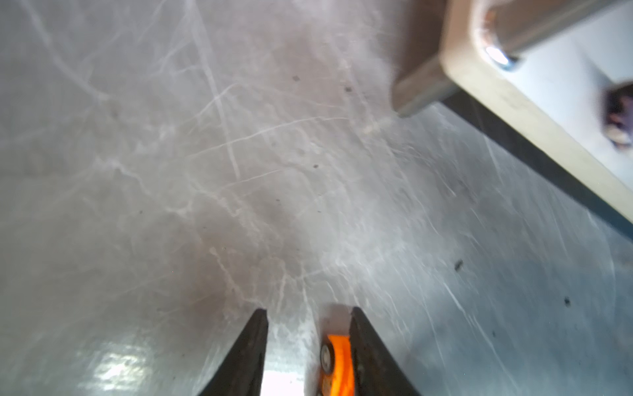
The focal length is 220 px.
**Question:** Need depth of the point at (198,110) from the camera. Round it. Spell it out.
**Answer:** Twelve centimetres

**Question:** What distance is the point at (466,366) from the camera at? Round it. Spell it out.
**Answer:** Seventeen centimetres

**Question:** Depth estimate for the point at (515,90), please. Round it. Spell it out.
**Answer:** Eleven centimetres

**Question:** Looking at this photo, what's the depth of the point at (513,216)? Round it. Spell it out.
**Answer:** Twenty-one centimetres

